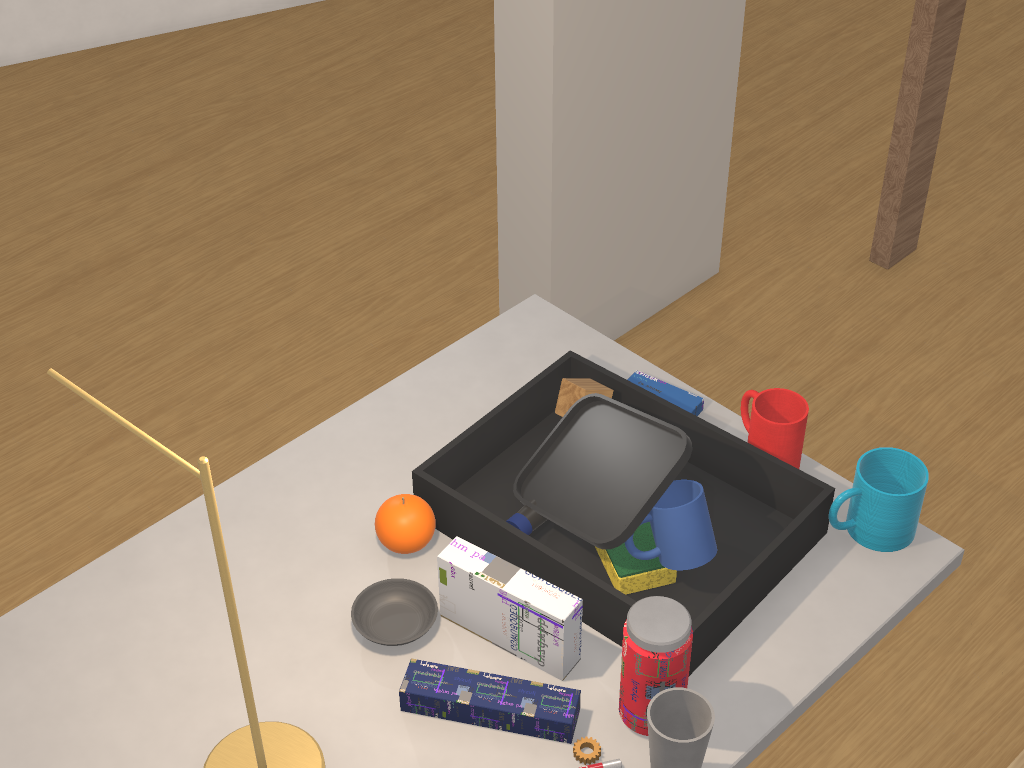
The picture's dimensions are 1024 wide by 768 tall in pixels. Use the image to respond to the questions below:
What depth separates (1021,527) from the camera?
303.0 cm

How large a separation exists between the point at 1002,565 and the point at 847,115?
174.8 centimetres

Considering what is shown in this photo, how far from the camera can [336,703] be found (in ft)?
5.290

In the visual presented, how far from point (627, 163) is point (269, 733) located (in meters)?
1.904

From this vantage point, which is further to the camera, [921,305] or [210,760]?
[921,305]

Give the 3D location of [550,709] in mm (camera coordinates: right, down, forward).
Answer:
(40, 340, 1561)

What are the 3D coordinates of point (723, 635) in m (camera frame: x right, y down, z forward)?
(0.236, 0.281, 1.667)

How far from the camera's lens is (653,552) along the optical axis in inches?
66.23

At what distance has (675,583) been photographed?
1.736 meters

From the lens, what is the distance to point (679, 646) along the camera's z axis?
1.488m

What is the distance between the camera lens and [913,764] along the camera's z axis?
2596 millimetres

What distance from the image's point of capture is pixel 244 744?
5.104ft

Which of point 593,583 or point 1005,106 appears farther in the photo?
point 1005,106

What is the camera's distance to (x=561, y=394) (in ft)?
6.200

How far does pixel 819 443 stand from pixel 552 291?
2.178 feet

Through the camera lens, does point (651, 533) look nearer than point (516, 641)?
No

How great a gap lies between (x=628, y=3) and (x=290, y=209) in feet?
4.318
